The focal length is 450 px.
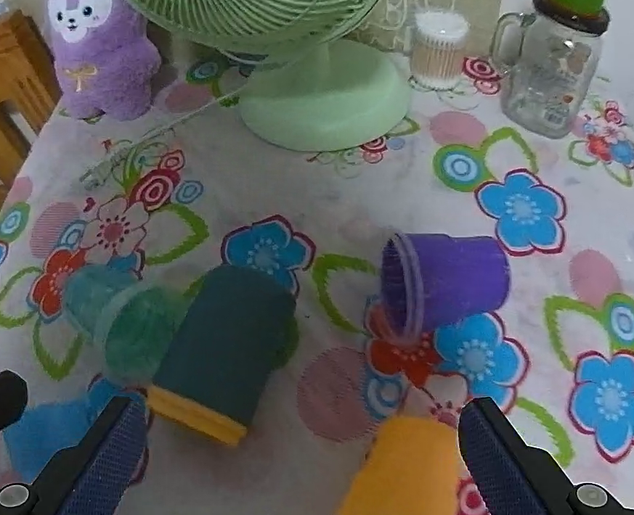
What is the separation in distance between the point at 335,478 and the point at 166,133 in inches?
14.55

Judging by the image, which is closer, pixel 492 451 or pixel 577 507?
pixel 577 507

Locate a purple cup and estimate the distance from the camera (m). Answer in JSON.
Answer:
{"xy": [445, 281], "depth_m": 0.258}

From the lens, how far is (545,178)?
371 mm

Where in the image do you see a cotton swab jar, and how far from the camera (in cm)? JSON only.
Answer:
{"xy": [439, 48], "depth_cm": 39.9}

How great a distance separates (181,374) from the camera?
24.7 centimetres

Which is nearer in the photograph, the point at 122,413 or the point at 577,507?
the point at 577,507

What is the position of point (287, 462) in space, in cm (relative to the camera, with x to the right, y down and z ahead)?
(-1.8, 13.2, 26.7)

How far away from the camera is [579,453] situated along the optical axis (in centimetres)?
24.8

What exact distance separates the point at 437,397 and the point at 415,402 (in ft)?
0.052

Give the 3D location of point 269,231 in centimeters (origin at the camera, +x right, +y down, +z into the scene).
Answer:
(-3.8, -2.2, 36.3)

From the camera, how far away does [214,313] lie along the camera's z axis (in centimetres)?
27.1

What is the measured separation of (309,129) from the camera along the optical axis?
40.2 centimetres

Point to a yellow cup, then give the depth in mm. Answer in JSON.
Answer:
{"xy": [398, 490], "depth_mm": 200}

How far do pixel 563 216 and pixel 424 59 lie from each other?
0.210 m

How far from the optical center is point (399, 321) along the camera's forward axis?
30.6 cm

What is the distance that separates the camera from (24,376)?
1.016ft

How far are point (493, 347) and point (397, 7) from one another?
37.5cm

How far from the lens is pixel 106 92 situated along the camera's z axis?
424mm

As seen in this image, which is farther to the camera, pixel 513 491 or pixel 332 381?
pixel 332 381
